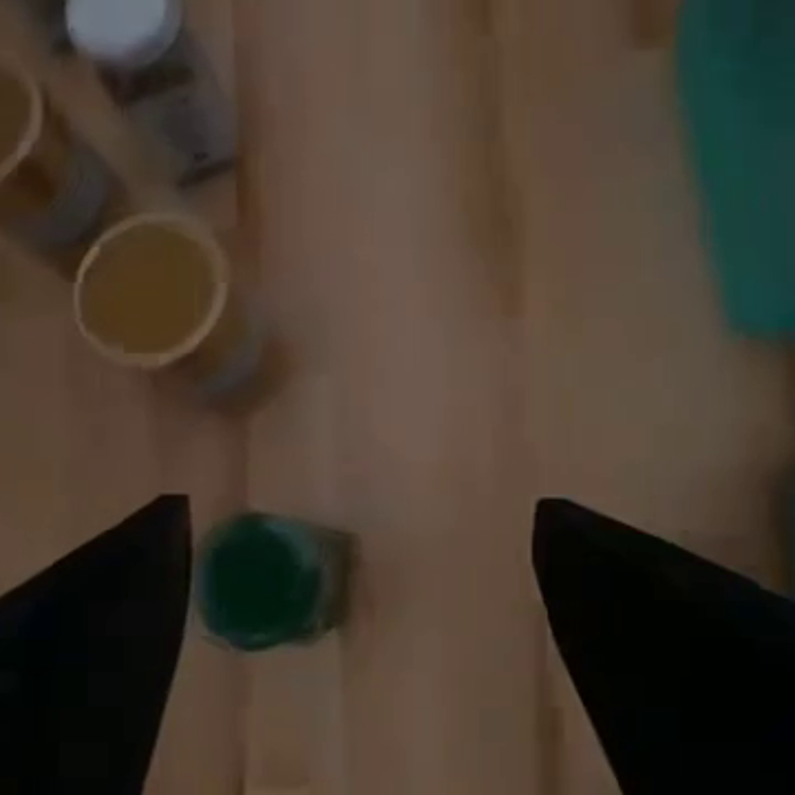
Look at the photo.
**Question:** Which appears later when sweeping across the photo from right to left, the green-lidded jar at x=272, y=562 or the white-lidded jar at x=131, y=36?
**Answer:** the white-lidded jar

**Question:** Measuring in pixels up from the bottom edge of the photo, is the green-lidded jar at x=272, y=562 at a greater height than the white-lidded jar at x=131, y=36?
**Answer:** no

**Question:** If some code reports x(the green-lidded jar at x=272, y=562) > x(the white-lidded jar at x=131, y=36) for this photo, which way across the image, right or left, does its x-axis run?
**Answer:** right

